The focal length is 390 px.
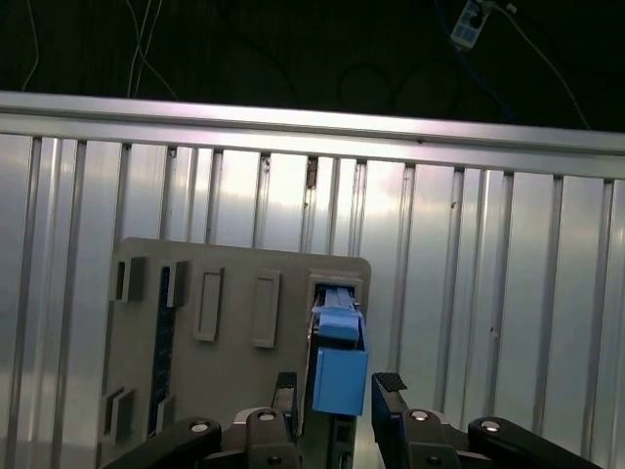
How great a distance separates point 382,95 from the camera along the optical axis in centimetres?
113.0

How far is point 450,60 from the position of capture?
3.680 ft

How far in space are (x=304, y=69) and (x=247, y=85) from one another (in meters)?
0.175

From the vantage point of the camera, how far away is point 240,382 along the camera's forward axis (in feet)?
1.021

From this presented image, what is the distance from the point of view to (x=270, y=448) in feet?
0.324

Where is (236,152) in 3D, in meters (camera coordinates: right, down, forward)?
(-0.062, -0.073, 0.324)

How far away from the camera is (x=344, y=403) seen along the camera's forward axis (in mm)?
158

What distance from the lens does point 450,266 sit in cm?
31.6

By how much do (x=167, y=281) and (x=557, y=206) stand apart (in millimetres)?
316

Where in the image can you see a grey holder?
(234, 257)

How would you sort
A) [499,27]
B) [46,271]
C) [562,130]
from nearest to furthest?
[562,130] → [46,271] → [499,27]

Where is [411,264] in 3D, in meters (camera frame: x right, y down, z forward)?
(0.082, 0.020, 0.316)

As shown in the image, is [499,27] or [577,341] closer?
[577,341]

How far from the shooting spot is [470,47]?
1.120 meters

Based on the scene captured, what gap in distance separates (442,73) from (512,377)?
103.2 centimetres

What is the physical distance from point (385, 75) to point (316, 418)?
1.137 m

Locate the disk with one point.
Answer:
(340, 368)

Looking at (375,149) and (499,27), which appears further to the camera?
(499,27)

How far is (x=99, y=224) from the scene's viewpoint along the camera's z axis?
327 mm
